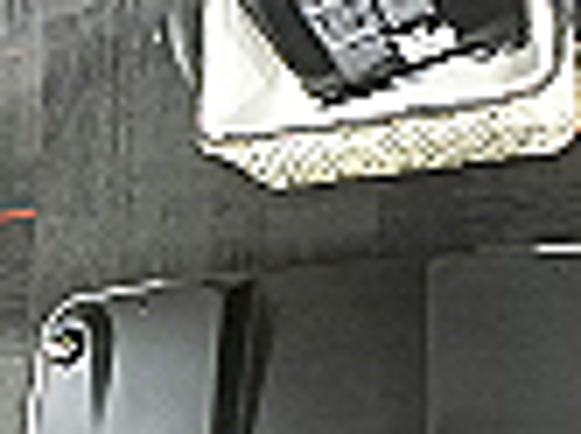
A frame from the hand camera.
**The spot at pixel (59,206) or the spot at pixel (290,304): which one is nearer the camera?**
spot at pixel (290,304)

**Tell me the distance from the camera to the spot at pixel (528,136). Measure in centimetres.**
64.8

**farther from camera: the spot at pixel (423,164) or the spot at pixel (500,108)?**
spot at pixel (423,164)

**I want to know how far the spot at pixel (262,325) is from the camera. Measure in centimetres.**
56.2

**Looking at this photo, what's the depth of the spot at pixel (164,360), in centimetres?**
55.3

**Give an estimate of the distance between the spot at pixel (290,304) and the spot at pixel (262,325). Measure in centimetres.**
3.3

